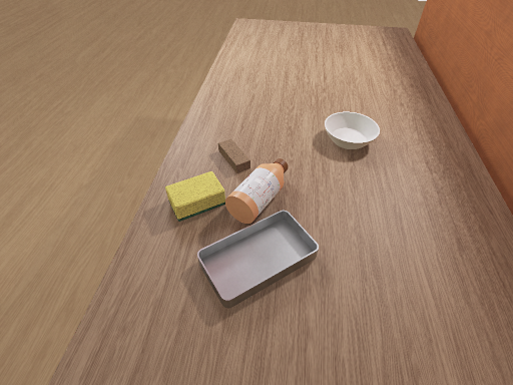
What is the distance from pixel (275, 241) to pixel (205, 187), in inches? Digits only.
6.2

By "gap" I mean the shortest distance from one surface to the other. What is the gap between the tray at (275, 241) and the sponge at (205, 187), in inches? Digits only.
3.3

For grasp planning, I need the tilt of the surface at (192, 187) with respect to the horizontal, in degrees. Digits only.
0

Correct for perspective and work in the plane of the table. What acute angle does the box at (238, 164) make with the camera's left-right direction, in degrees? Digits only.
60

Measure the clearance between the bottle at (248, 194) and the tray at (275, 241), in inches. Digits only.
0.3

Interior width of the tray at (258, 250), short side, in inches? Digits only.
3.7

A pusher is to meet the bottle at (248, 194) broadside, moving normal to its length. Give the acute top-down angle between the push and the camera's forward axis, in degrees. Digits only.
57

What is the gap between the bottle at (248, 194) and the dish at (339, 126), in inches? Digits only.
5.7

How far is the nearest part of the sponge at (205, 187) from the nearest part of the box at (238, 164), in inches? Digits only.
2.2

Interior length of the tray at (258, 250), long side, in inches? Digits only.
6.7

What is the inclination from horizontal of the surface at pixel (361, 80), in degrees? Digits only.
0

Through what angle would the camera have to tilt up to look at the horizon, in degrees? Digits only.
46

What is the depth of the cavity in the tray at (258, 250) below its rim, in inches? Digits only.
0.9

